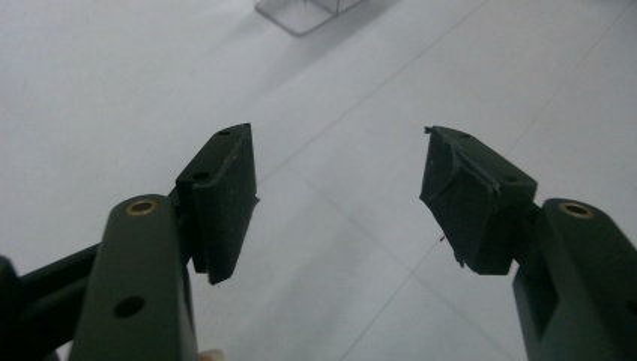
### How far does the camera sit from the spot at (23, 137)? A rough figure will do. Answer in a sentence.
The spot at (23, 137) lies at roughly 20 centimetres from the camera.

### Measure the straight-line distance from the spot at (36, 95) to the spot at (23, 137). A rough figure will do. Answer in a sentence.
A string stretched from the spot at (36, 95) to the spot at (23, 137) would measure 4 centimetres.

### At what distance from the camera does the spot at (229, 38) appear? A rough figure will do. Answer in a sentence.
The estimated depth of the spot at (229, 38) from the camera is 26 centimetres.

